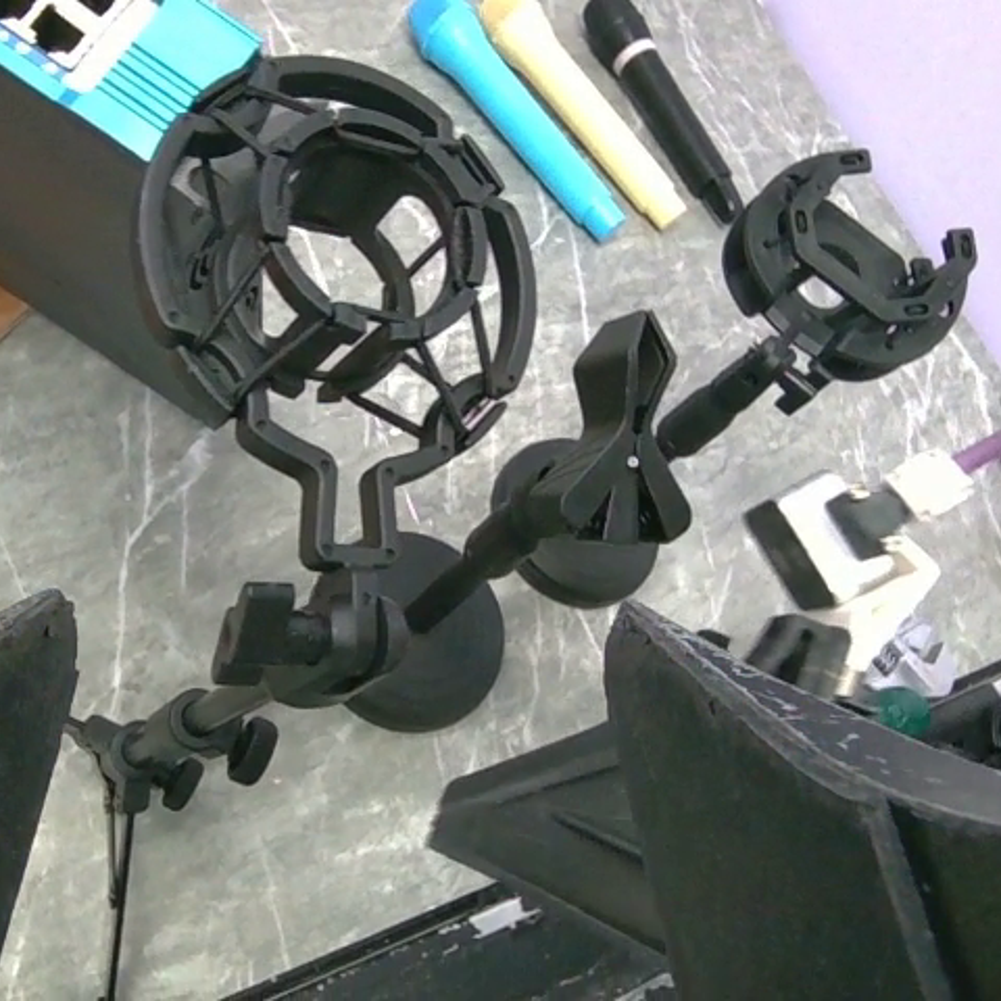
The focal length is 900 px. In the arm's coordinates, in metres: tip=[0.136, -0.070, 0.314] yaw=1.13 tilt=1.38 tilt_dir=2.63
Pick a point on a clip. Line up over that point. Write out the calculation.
Clip: at (614, 436)
Going straight down, the gripper lands at: (297, 661)
Error right in the picture ≈ 0.115 m
Error up in the picture ≈ 0.105 m
Picture right, in the arm's axes = (cos(yaw), sin(yaw)) = (cos(1.13), sin(1.13)) = (0.427, 0.904)
Picture up, in the arm's axes = (-sin(yaw), cos(yaw)) = (-0.904, 0.427)
Move = error right × picture right + error up × picture up = 0.115 × (0.427, 0.904) + 0.105 × (-0.904, 0.427) = (-0.046, 0.149) m
Goal = tip + move = (0.136, -0.070) + (-0.046, 0.149) = (0.090, 0.079) m
Length of the move = √((-0.046)² + 0.149²) = 0.156 m
Lined up before the move (within 0.02 m)? 0.156 ≥ 0.02, so no
